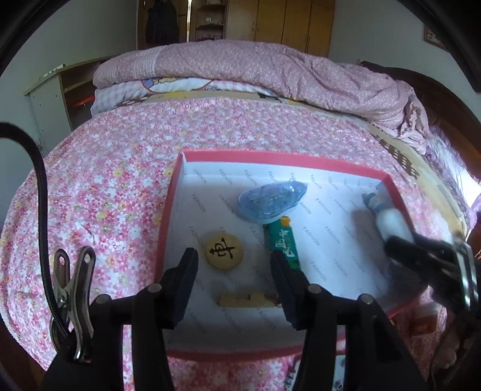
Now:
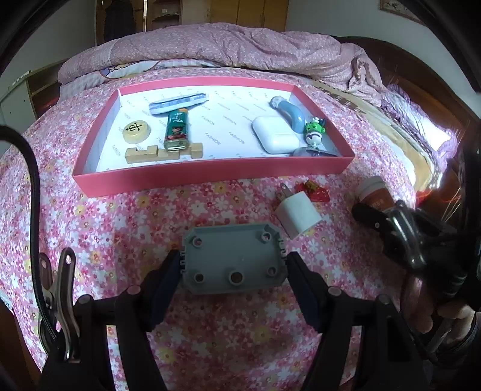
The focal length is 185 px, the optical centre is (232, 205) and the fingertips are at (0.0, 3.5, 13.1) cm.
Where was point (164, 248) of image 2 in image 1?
out of view
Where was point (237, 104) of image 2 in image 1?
[336, 201]
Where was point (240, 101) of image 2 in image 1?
[337, 194]
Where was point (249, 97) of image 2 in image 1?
[344, 185]
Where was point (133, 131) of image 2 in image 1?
[223, 259]
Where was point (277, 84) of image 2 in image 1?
[370, 172]
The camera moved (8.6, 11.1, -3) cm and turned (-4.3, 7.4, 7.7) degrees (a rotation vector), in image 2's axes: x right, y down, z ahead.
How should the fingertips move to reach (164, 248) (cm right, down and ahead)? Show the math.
Same point in image 1: out of view, so can't triangulate
Depth ≈ 12.6 cm
Right of the camera ≈ -4.9 cm
Down from the camera ≈ 3.1 cm
Offset = (right, down, depth) - fingertips = (-4.9, 3.1, 12.6) - (0.0, 3.5, 13.1) = (-4.9, -0.4, -0.5) cm
If I closed now, would that point be between the fingertips? maybe
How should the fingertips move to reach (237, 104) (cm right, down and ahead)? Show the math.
Same point in image 1: (336, 201)
Lens distortion: too large to triangulate
Depth ≈ 23.5 cm
Right of the camera ≈ 0.8 cm
Down from the camera ≈ -14.4 cm
Offset = (right, down, depth) - fingertips = (0.8, -14.4, 23.5) - (0.0, 3.5, 13.1) = (0.8, -17.9, 10.4) cm
If I closed now, would that point be between the fingertips? no
